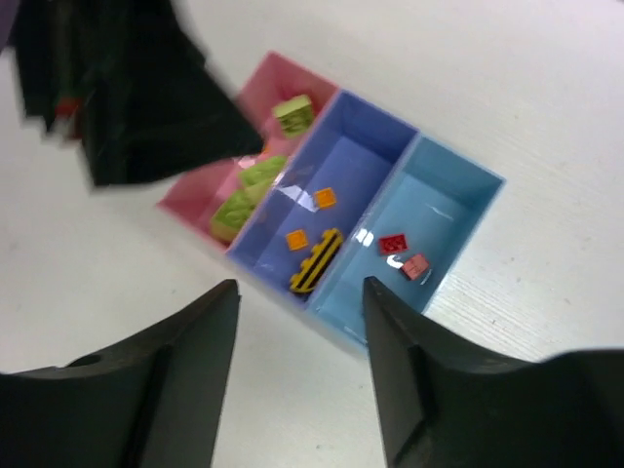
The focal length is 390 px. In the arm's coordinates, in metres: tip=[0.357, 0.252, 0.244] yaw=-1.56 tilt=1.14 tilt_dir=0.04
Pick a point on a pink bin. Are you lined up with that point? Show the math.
Pink bin: pixel (196, 197)
Going straight down, the gripper lands at: (320, 312)
Gap right in the image ≈ -0.114 m
Gap up in the image ≈ 0.106 m
Image right, in the arm's axes = (cos(yaw), sin(yaw)) = (cos(-1.56), sin(-1.56)) = (0.011, -1.000)
Image up, in the arm's axes = (-sin(yaw), cos(yaw)) = (1.000, 0.011)
Move = gap right × image right + gap up × image up = -0.114 × (0.011, -1.000) + 0.106 × (1.000, 0.011) = (0.105, 0.115) m
Target = tip + move = (0.357, 0.252) + (0.105, 0.115) = (0.462, 0.367) m
Length of the move = √(0.105² + 0.115²) = 0.156 m
Lined up (within 0.02 m)? 0.156 ≥ 0.02, so no
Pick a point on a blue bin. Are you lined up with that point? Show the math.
Blue bin: pixel (436, 197)
Going straight down, the gripper lands at: (320, 312)
Gap right in the image ≈ 0.105 m
Gap up in the image ≈ 0.106 m
Image right, in the arm's axes = (cos(yaw), sin(yaw)) = (cos(-1.56), sin(-1.56)) = (0.011, -1.000)
Image up, in the arm's axes = (-sin(yaw), cos(yaw)) = (1.000, 0.011)
Move = gap right × image right + gap up × image up = 0.105 × (0.011, -1.000) + 0.106 × (1.000, 0.011) = (0.107, -0.104) m
Target = tip + move = (0.357, 0.252) + (0.107, -0.104) = (0.464, 0.148) m
Length of the move = √(0.107² + (-0.104)²) = 0.149 m
Lined up (within 0.02 m)? 0.149 ≥ 0.02, so no
